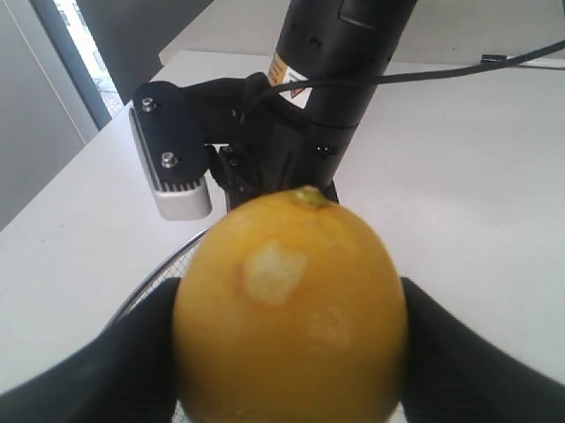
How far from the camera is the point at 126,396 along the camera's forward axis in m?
0.074

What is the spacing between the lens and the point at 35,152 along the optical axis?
746 millimetres

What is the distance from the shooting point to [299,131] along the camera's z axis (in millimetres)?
245

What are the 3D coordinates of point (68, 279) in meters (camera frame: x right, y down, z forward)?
(-0.212, 0.088, 0.437)

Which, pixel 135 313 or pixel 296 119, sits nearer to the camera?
pixel 135 313

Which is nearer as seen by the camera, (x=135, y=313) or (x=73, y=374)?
(x=73, y=374)

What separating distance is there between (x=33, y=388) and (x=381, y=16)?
195mm

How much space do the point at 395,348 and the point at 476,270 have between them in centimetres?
34.1

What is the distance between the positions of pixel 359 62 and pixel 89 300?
1.101 feet

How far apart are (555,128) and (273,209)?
0.539 m

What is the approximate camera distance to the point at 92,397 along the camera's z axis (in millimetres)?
65

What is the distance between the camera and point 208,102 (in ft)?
0.860

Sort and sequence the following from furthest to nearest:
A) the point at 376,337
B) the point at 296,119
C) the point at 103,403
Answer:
1. the point at 296,119
2. the point at 376,337
3. the point at 103,403

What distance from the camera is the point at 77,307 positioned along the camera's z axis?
0.410 m

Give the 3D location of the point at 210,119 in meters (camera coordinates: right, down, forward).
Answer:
(-0.043, -0.044, 0.262)

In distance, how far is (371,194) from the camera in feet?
1.586

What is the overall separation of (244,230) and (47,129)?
0.776m

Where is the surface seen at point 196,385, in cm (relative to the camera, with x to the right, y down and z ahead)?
(-1.7, 3.9, 8.8)

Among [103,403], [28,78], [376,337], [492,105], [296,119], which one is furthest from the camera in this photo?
[28,78]

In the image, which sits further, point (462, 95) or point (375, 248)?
point (462, 95)

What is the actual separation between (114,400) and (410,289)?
0.069 metres

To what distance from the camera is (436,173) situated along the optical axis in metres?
0.495

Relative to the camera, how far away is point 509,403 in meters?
0.063
